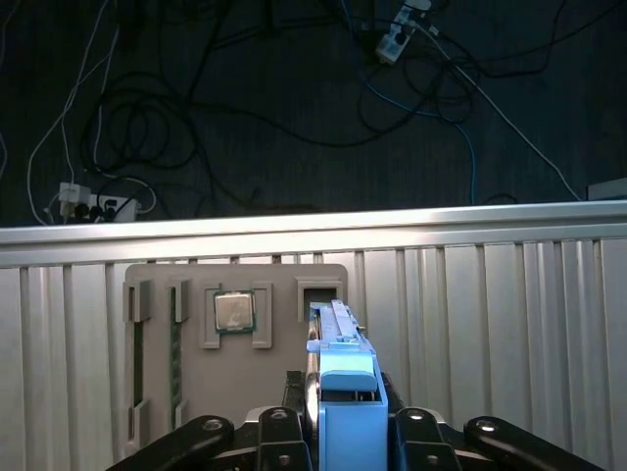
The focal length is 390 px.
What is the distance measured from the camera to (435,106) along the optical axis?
1228 millimetres

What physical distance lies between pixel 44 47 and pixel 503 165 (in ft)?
4.917

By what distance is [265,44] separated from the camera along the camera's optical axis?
3.974ft

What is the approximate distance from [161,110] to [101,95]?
0.196m

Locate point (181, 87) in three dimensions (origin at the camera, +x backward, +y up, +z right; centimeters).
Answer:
(-120.4, 47.5, -41.1)

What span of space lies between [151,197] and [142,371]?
3.074ft

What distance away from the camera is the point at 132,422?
1.108 ft

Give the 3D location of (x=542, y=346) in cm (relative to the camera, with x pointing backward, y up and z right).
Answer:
(-37.6, -10.4, 22.4)

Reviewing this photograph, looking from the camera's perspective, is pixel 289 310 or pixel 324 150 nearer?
pixel 289 310

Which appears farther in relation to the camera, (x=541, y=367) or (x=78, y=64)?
(x=78, y=64)

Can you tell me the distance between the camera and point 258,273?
363 mm

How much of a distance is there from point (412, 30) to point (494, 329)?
112.9 cm

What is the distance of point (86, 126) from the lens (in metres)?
1.199

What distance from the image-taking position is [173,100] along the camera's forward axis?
3.945 ft

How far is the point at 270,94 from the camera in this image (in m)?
1.209

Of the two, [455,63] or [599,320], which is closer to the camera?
[599,320]

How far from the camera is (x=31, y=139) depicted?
3.929 ft

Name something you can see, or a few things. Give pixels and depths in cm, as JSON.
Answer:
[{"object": "disk", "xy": [348, 388], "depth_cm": 12.1}, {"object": "processor chip", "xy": [233, 312], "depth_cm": 34.9}, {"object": "grey parts tray", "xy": [236, 393], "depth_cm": 35.8}, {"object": "slatted table", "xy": [509, 325], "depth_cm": 37.6}]
